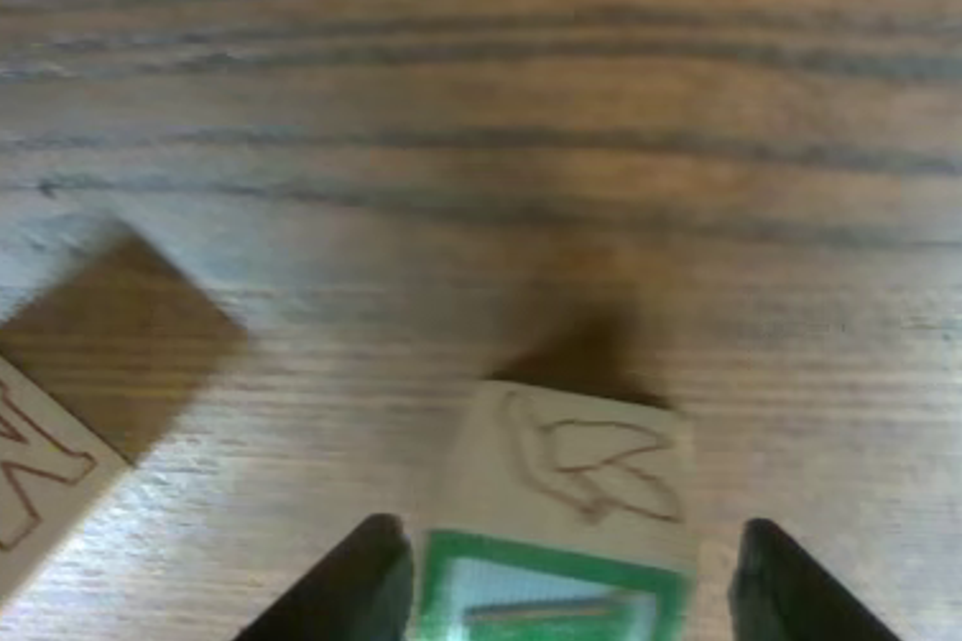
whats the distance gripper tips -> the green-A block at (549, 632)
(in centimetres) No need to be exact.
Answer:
1cm.
